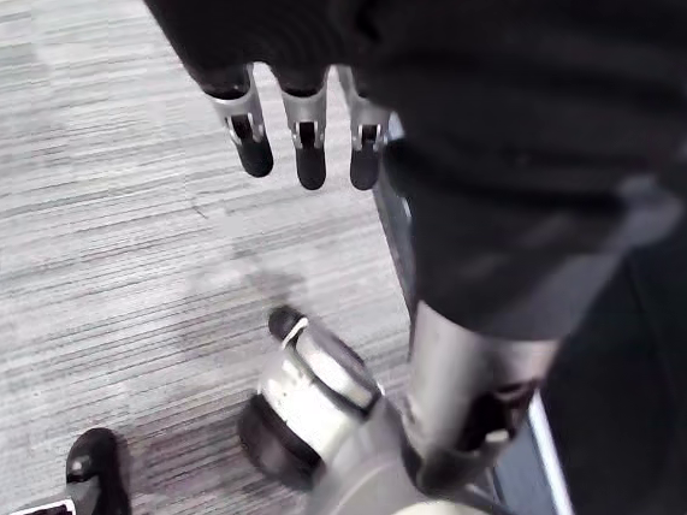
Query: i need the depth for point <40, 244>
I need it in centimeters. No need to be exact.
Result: around 52 cm
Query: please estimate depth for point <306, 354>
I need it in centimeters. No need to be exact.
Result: around 26 cm
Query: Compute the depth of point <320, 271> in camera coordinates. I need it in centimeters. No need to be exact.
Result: around 59 cm
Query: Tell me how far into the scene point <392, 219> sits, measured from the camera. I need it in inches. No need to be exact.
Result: around 23 in
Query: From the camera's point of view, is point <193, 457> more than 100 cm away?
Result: no
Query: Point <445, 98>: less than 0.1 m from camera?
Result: yes
